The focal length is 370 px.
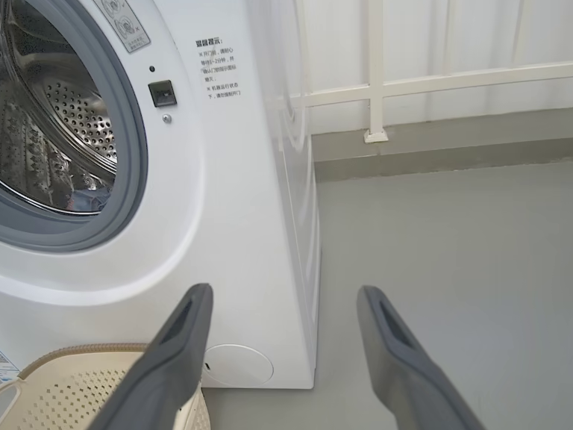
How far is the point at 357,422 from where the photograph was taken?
503 millimetres

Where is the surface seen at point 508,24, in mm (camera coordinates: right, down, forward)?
(594, -510, 1007)

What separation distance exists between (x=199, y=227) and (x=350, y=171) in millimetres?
774

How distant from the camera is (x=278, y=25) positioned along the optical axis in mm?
400

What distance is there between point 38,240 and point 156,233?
6.78 inches

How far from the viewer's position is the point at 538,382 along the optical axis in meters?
0.51

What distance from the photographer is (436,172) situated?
1.08 metres

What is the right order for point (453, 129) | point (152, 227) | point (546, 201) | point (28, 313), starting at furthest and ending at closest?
point (453, 129) > point (546, 201) > point (28, 313) > point (152, 227)

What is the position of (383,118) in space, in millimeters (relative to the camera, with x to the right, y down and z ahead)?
(313, -309, 1206)

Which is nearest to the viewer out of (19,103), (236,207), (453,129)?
(236,207)

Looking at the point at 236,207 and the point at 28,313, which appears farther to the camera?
the point at 28,313

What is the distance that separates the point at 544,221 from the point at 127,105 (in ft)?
2.83

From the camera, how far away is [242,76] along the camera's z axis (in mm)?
311

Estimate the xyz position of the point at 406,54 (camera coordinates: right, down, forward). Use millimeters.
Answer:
(338, -447, 1058)

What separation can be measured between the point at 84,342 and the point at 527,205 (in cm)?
96.4

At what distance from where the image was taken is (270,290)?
43.5 cm

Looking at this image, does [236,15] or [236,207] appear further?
[236,207]

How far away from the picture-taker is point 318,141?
47.21 inches

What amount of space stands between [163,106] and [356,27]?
2.741 feet

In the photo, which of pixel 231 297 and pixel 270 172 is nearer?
pixel 270 172

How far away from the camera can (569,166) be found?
1000 mm

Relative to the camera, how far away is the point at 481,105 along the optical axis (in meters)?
1.17

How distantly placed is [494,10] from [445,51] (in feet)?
0.49
